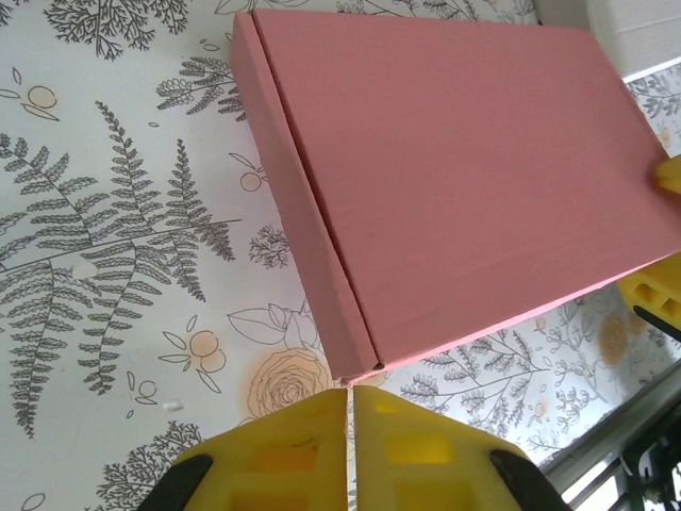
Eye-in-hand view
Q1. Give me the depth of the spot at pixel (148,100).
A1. 15.1 centimetres

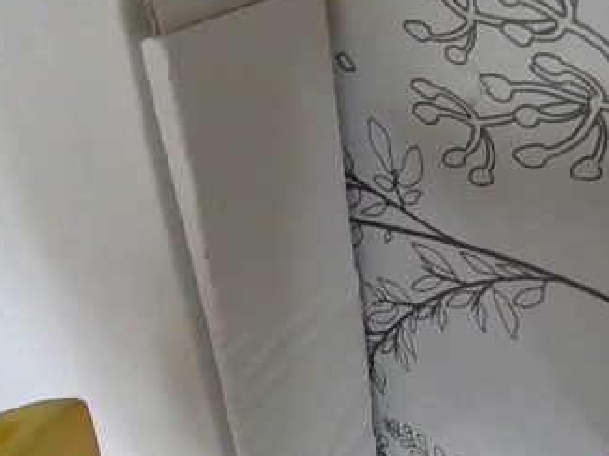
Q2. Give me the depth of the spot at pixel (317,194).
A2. 9.9 centimetres

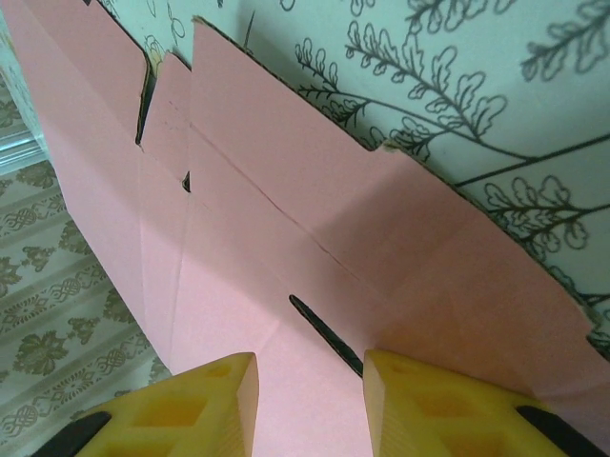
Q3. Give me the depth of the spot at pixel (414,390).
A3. 7.0 centimetres

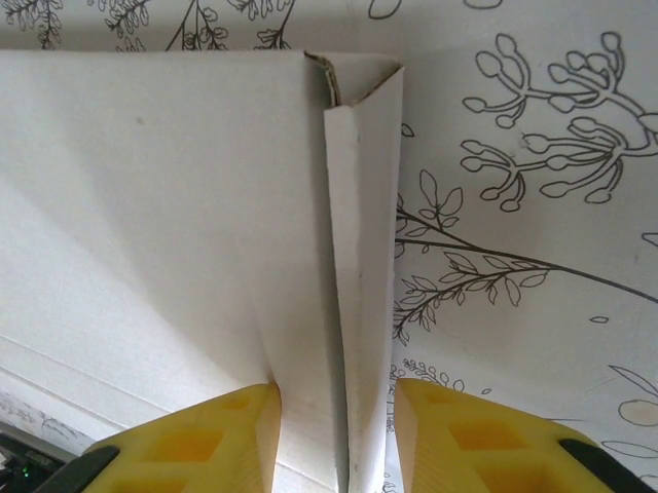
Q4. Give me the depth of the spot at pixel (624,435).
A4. 9.0 centimetres

